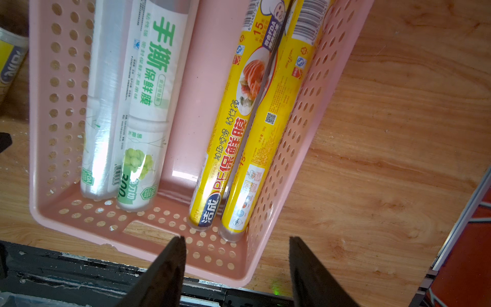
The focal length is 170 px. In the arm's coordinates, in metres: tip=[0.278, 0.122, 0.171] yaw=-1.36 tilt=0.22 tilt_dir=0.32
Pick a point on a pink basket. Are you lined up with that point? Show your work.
Pink basket: pixel (224, 262)
Spot straight below the gripper: (244, 169)
Gap right in the picture ≈ -0.024 m
Gap up in the picture ≈ -0.103 m
Picture right, in the arm's axes = (cos(yaw), sin(yaw)) = (cos(-1.36), sin(-1.36)) = (0.209, -0.978)
Picture up, in the arm's axes = (-sin(yaw), cos(yaw)) = (0.978, 0.209)
Move = gap right × picture right + gap up × picture up = -0.024 × (0.209, -0.978) + (-0.103) × (0.978, 0.209) = (-0.106, 0.002) m
New position = tip + move = (0.278, 0.122) + (-0.106, 0.002) = (0.172, 0.124) m
Length of the move = √((-0.106)² + 0.002²) = 0.106 m
Lined up (within 0.02 m)? 0.106 ≥ 0.02, so no
